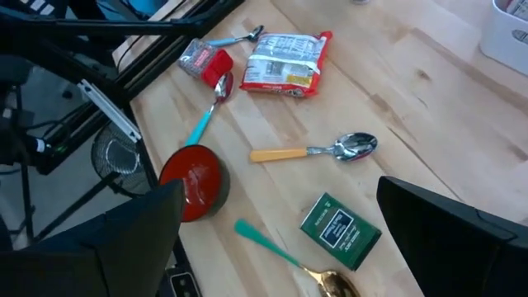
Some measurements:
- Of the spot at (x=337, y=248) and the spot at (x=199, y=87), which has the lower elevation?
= spot at (x=199, y=87)
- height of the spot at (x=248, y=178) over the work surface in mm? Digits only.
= 0
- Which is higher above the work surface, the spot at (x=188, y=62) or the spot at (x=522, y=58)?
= spot at (x=188, y=62)
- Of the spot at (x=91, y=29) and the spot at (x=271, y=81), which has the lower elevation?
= spot at (x=271, y=81)
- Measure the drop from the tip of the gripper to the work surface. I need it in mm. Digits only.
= 274
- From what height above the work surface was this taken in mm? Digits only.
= 379
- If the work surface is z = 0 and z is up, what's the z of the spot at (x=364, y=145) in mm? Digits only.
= 20
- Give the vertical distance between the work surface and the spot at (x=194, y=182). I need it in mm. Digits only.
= 36
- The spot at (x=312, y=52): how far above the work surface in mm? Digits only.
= 29
